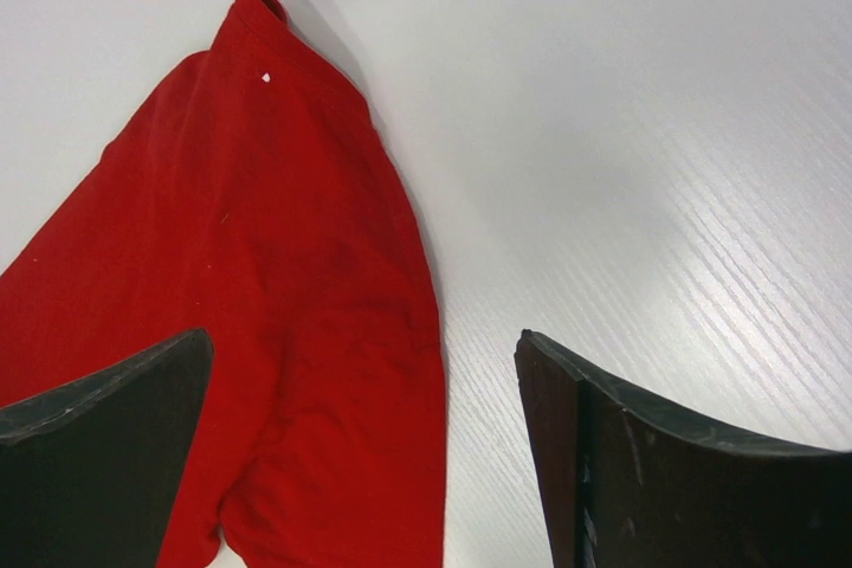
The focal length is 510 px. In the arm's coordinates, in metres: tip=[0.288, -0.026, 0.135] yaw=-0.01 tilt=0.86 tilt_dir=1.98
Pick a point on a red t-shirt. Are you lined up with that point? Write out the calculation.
Red t-shirt: at (233, 230)
Going straight down, the gripper lands at: (471, 292)
Error right in the image ≈ -0.128 m
Error up in the image ≈ 0.032 m
Image right, in the arm's axes = (cos(yaw), sin(yaw)) = (cos(-0.01), sin(-0.01)) = (1.000, -0.010)
Image up, in the arm's axes = (-sin(yaw), cos(yaw)) = (0.010, 1.000)
Move = error right × image right + error up × image up = -0.128 × (1.000, -0.010) + 0.032 × (0.010, 1.000) = (-0.128, 0.033) m
New position = tip + move = (0.288, -0.026) + (-0.128, 0.033) = (0.160, 0.007) m
Length of the move = √((-0.128)² + 0.033²) = 0.132 m
Lined up (within 0.02 m)? 0.132 ≥ 0.02, so no
